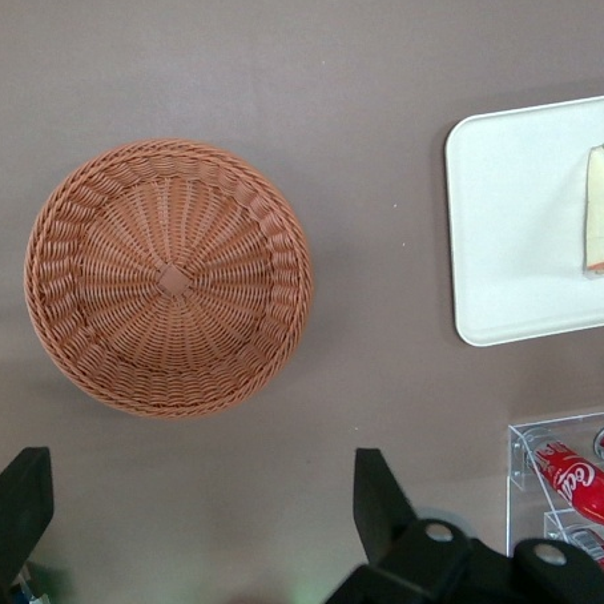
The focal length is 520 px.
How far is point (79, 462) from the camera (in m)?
0.63
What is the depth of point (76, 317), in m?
0.56
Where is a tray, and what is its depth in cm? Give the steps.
Pixel: (518, 161)
Endpoints: (554, 104), (569, 330)
Size in the image = √((569 − 554)² + (330 − 104)²) = 226 px
Real size ≈ 26.3 cm
Distance = focal length × real size ÷ size in the image = 520 × 26.3 ÷ 226 = 60.5 cm
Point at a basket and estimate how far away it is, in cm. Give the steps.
Pixel: (169, 281)
Endpoints: (24, 278), (310, 278)
Size in the image = 310 − 24 = 286 px
Real size ≈ 28.9 cm
Distance = focal length × real size ÷ size in the image = 520 × 28.9 ÷ 286 = 52.5 cm
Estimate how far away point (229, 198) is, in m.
0.55
